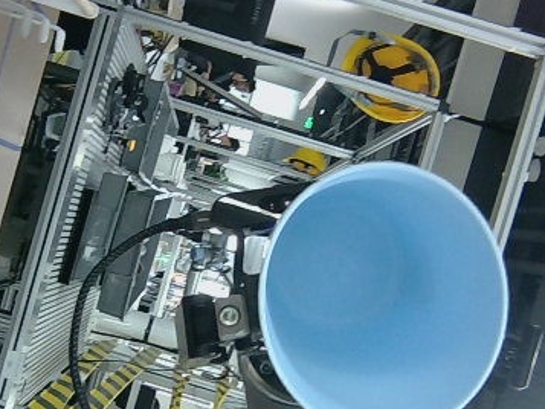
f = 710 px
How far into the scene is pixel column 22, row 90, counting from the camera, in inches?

Pixel column 22, row 90 sits about 41.7in away.

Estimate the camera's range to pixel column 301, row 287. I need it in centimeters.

Roughly 31.7cm.

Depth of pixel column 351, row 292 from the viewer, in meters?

Somewhere near 0.314m.

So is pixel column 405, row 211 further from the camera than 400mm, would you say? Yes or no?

No.

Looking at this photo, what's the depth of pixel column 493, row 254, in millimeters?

283mm or so.

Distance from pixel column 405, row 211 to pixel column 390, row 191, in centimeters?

Just about 1.1cm.

